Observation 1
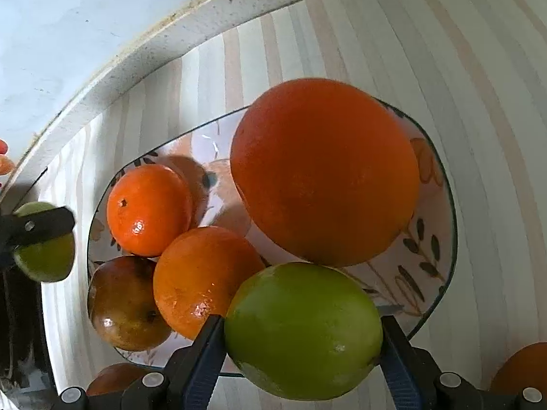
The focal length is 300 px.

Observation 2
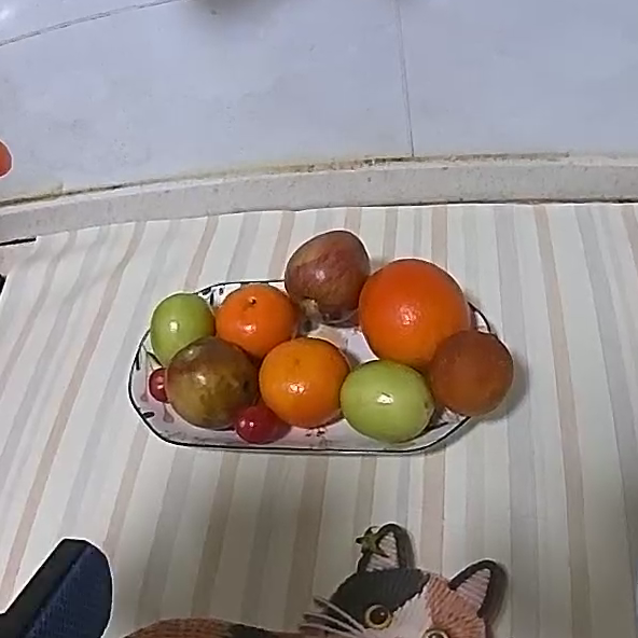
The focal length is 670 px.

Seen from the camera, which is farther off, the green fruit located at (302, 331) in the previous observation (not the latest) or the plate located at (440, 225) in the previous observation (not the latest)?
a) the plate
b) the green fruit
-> a
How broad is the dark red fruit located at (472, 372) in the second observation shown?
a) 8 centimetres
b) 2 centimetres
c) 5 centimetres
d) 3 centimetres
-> c
